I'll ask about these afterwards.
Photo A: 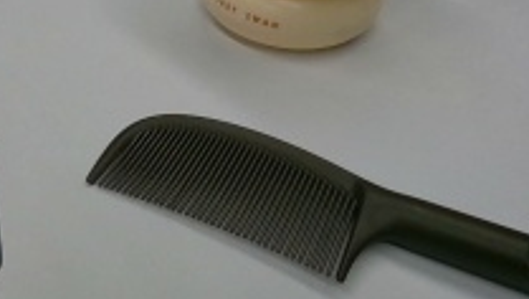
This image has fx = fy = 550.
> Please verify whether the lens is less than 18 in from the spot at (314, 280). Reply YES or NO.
YES
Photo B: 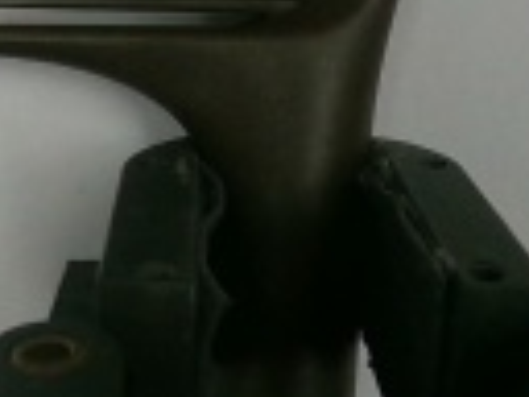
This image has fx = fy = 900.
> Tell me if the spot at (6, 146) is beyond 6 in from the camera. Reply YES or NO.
NO
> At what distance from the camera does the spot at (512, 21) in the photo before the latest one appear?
About 13.4 in
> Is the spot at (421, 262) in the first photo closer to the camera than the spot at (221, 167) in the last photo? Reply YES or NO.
NO
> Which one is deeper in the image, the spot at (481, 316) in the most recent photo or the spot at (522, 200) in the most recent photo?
The spot at (522, 200) in the most recent photo
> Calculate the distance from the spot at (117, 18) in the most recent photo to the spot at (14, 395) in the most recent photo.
About 1.4 in
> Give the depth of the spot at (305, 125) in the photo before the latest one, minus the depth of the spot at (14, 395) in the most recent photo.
7.5 in
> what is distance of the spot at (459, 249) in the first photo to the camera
About 7.8 in
